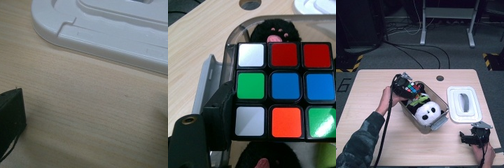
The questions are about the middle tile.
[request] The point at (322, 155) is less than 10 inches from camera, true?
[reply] Yes
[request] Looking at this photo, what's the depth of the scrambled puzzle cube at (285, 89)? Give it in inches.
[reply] 3.4
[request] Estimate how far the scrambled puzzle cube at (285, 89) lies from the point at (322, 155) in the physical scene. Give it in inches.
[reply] 2.6
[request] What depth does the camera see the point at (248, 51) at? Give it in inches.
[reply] 3.8
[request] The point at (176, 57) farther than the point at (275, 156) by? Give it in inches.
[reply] 7.9
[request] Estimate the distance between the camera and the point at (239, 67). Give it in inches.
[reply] 3.7
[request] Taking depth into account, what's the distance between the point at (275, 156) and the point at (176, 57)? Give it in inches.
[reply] 10.8
